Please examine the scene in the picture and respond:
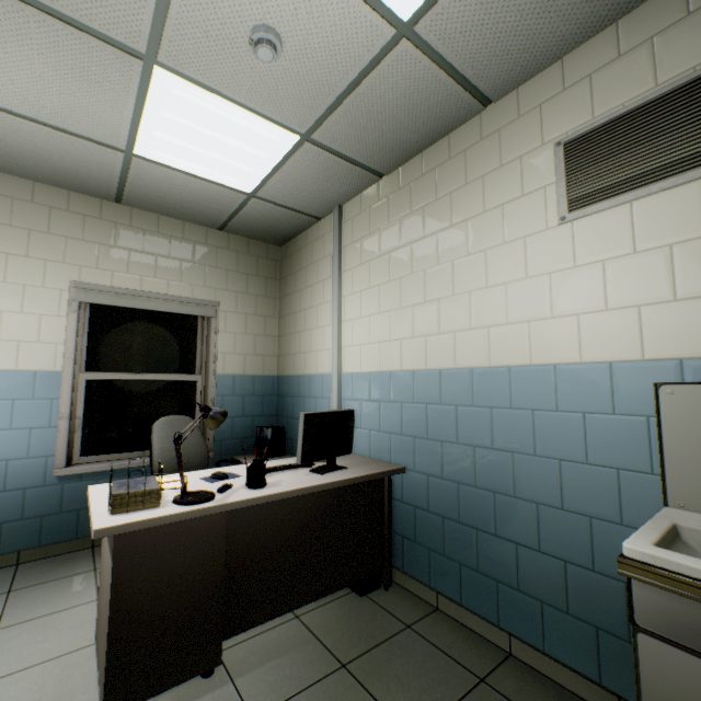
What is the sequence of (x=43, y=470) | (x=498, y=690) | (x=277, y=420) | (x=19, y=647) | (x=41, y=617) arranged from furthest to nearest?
(x=277, y=420)
(x=43, y=470)
(x=41, y=617)
(x=19, y=647)
(x=498, y=690)

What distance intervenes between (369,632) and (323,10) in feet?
11.1

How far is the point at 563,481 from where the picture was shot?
181 centimetres

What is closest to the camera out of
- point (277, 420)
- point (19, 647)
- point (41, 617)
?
point (19, 647)

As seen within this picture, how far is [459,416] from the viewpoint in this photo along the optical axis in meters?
2.32

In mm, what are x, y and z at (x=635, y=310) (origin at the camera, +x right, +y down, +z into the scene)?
(1315, -184, 1615)

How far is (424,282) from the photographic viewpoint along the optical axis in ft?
8.64

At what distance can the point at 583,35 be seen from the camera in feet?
5.96

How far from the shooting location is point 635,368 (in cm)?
160

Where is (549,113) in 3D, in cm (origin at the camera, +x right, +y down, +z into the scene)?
(112, -134, 198)

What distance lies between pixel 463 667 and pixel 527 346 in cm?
175

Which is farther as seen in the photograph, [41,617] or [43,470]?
[43,470]

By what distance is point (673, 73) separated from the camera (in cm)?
156

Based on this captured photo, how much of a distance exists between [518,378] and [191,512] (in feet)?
6.20

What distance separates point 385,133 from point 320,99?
1.74 feet

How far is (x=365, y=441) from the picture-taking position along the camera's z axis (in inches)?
120

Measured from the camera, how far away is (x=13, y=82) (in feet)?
6.93

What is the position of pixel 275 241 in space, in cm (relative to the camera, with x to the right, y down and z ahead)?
(-95, -138, 444)

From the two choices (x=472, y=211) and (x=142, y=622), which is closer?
(x=142, y=622)

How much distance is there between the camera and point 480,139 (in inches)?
91.6

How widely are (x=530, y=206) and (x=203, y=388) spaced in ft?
11.8

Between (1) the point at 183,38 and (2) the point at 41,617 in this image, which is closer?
(1) the point at 183,38

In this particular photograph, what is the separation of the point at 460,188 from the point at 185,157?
2152 mm
